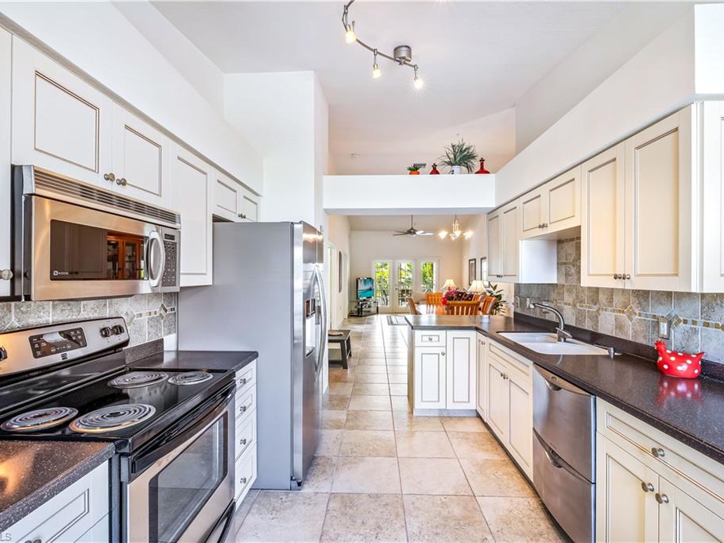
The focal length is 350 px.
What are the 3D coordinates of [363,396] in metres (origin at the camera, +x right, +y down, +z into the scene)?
(0.02, 1.41, 3.92)

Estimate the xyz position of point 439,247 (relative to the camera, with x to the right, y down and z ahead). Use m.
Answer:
(2.64, -0.81, 11.72)

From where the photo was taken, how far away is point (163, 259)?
1.61m

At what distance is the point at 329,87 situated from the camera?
11.9ft

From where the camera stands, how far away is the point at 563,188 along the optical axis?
240cm

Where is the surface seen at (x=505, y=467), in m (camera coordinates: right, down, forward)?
(1.02, 1.39, 2.47)

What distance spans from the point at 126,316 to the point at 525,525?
8.14 ft

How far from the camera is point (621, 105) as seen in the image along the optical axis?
1.80 meters

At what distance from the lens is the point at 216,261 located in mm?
2208

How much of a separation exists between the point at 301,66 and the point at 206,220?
2.01 metres

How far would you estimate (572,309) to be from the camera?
2767 millimetres

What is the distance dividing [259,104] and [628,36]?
9.89 ft

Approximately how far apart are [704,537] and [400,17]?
10.2ft

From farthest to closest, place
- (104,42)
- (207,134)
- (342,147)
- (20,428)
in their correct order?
(342,147) → (207,134) → (104,42) → (20,428)

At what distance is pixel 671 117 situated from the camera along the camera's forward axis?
152cm

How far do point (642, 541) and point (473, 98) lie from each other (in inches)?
151

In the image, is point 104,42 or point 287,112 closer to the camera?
point 104,42

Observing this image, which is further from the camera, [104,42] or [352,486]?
[352,486]

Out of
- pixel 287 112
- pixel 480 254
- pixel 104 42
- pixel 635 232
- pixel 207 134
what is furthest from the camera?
pixel 480 254

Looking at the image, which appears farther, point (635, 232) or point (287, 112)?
point (287, 112)

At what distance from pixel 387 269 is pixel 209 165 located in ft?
33.0

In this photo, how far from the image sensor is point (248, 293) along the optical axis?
220 centimetres

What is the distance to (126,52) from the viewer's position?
58.1 inches
